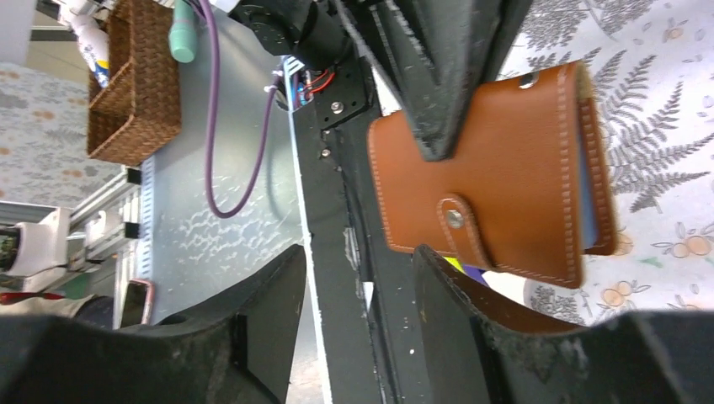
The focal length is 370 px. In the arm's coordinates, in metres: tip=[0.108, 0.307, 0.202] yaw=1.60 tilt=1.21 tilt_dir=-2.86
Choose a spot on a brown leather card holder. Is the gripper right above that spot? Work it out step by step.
Brown leather card holder: at (492, 204)
Going straight down, the gripper lands at: (489, 277)
Offset right in the picture ≈ 0.048 m
Offset up in the picture ≈ 0.020 m
Picture right, in the arm's axes = (cos(yaw), sin(yaw)) = (cos(1.60), sin(1.60)) = (-0.029, 1.000)
Picture up, in the arm's axes = (-sin(yaw), cos(yaw)) = (-1.000, -0.029)
Move = offset right × picture right + offset up × picture up = 0.048 × (-0.029, 1.000) + 0.020 × (-1.000, -0.029) = (-0.021, 0.047) m
New position = tip + move = (0.108, 0.307) + (-0.021, 0.047) = (0.087, 0.354) m
Distance to move = √((-0.021)² + 0.047²) = 0.051 m
Lined up (within 0.02 m)? 0.051 ≥ 0.02, so no
